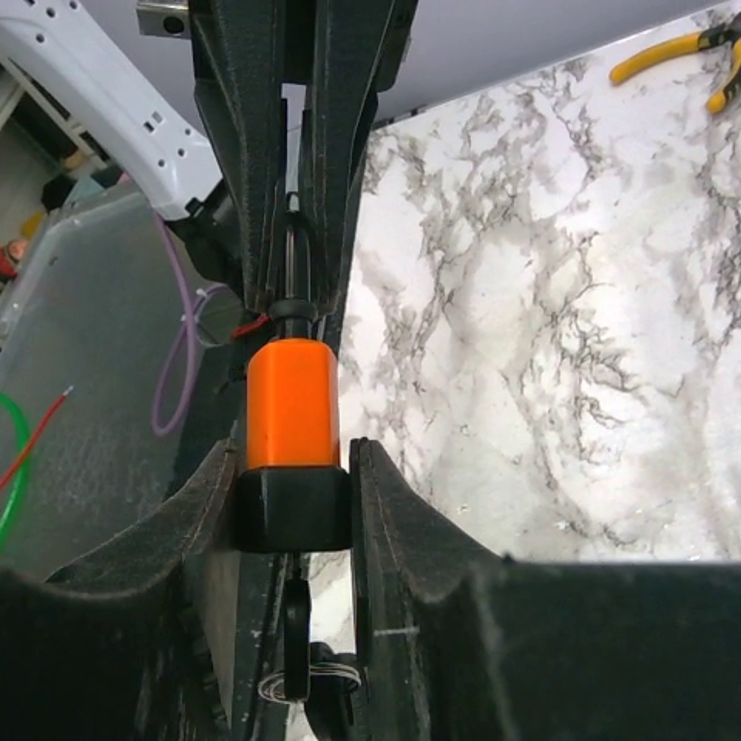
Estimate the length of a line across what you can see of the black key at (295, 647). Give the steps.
Real size ≈ 2.3 cm
Edge pixels: (294, 701), (297, 575)
Size in the image = sqrt((297 - 294)^2 + (701 - 575)^2) = 126 px
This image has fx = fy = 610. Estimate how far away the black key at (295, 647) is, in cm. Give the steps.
Distance = focal length * real size / size in the image = 610 * 2.3 / 126 = 11.1 cm
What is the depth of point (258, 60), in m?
0.129
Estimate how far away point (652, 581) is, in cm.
3.3
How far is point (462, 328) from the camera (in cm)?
48.8
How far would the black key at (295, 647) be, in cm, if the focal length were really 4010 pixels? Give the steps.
Distance = focal length * real size / size in the image = 4010 * 2.3 / 126 = 73.2 cm
